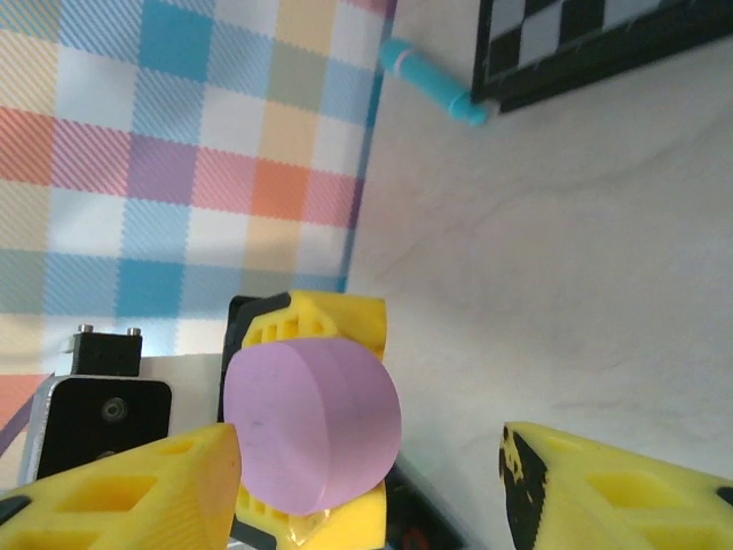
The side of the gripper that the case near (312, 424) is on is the left.
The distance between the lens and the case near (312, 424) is 9 centimeters.
